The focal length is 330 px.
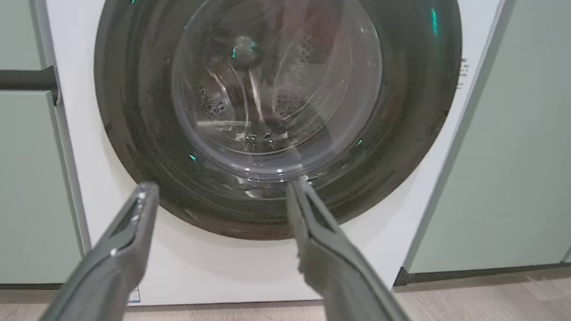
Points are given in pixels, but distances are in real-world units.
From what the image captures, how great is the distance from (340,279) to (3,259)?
0.713 metres

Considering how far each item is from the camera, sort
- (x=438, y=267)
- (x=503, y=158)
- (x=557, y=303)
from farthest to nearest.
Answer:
(x=557, y=303)
(x=438, y=267)
(x=503, y=158)

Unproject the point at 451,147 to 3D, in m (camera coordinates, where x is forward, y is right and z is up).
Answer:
(0.617, 0.284, 0.024)

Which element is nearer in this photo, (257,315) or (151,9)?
(151,9)

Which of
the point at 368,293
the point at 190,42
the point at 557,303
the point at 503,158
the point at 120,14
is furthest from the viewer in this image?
the point at 557,303

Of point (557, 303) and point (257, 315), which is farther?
point (557, 303)

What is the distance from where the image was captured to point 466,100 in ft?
1.879

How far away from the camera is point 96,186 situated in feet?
1.588

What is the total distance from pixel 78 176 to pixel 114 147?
11.0 centimetres

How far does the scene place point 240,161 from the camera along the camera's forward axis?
0.535 m

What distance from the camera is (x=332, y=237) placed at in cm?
8.3

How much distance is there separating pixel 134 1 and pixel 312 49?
0.831 ft

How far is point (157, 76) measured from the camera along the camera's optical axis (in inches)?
16.58

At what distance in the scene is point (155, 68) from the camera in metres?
0.414

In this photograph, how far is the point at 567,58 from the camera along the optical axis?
0.594 meters

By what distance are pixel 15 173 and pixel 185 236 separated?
29.4 centimetres

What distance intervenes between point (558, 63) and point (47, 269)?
972mm

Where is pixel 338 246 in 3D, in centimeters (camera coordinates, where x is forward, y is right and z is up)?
(8.0, 1.2, -2.0)

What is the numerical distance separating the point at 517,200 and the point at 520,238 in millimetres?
127

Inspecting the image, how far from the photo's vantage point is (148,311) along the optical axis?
0.663 metres

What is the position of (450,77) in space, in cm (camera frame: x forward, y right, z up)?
(49.2, 22.7, 11.7)

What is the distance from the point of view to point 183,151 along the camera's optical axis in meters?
0.484
